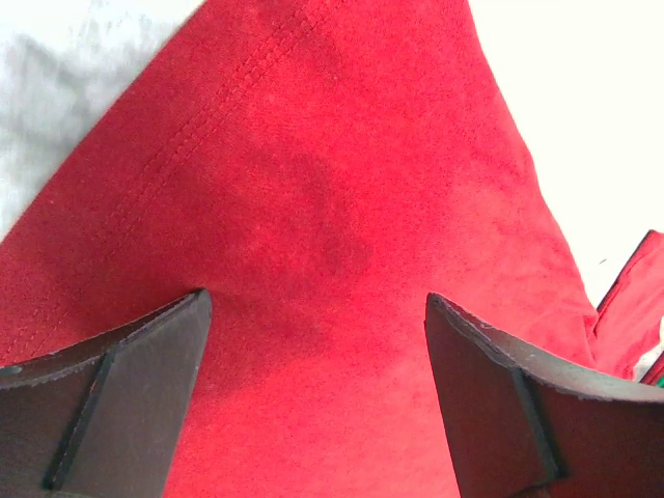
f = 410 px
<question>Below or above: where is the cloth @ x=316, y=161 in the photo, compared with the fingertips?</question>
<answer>above</answer>
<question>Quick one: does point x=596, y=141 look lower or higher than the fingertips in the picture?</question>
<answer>higher</answer>
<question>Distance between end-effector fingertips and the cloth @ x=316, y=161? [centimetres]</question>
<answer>about 5.0 centimetres</answer>
